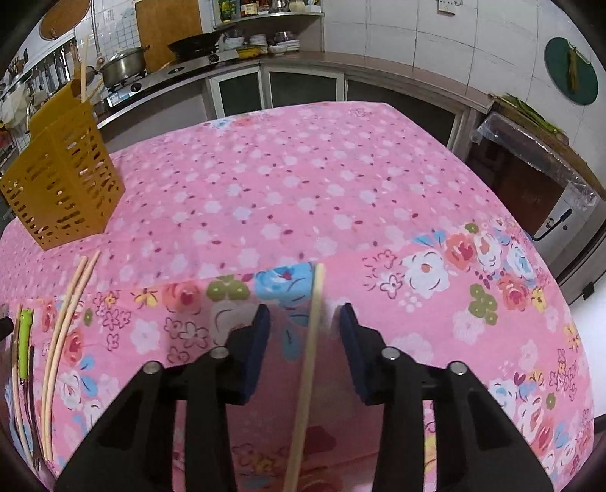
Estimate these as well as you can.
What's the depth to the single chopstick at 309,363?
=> about 4.3 in
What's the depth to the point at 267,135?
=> about 10.4 in
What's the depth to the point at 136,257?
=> about 6.0 in
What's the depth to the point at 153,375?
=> about 2.3 in
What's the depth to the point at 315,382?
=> about 4.1 in
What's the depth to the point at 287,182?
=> about 7.9 in
